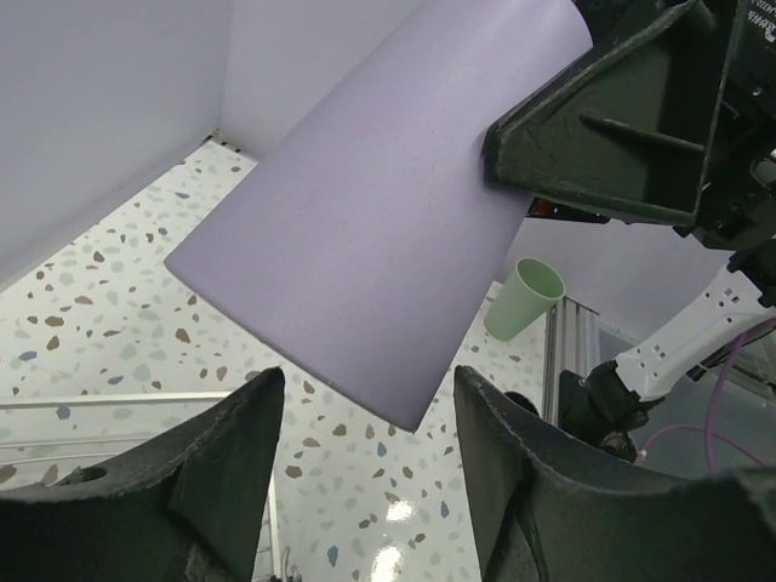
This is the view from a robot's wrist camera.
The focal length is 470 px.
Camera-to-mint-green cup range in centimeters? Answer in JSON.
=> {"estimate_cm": 72.4}
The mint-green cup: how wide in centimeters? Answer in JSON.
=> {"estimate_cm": 7.8}
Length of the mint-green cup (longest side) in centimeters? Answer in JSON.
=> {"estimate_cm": 14.5}
